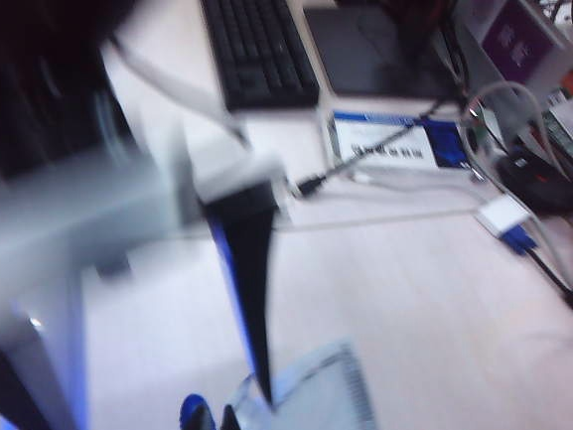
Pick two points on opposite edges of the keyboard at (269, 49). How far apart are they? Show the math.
True size: about 13.6 cm
Edge pixels: (216, 62), (301, 42)
Size in pixels = sqrt((301 - 216)^2 + (62 - 42)^2) = 87 px
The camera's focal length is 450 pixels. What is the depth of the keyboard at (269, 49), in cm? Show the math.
Depth = focal length * true size / size in pixels = 450 * 13.6 / 87 = 70.3 cm
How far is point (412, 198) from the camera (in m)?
0.597
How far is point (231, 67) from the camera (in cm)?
64.6
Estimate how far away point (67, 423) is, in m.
0.176
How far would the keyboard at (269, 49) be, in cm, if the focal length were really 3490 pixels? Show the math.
Depth = focal length * true size / size in pixels = 3490 * 13.6 / 87 = 545.6 cm
